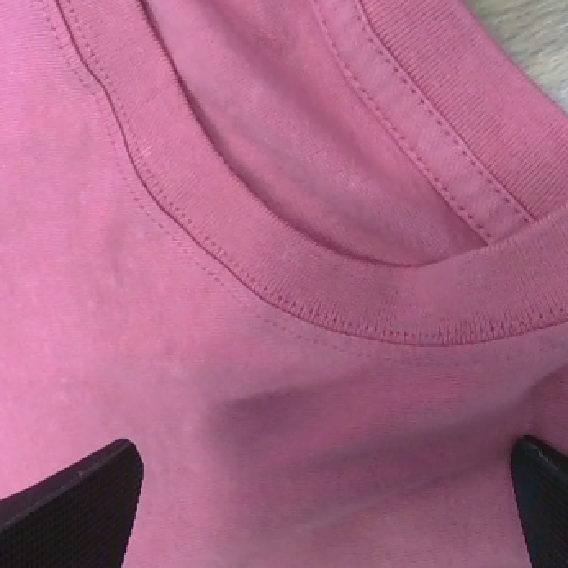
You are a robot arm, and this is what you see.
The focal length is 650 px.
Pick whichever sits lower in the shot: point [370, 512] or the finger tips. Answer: Point [370, 512]
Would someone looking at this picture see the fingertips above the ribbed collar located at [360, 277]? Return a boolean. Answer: False
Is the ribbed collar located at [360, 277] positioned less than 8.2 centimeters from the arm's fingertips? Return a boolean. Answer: True
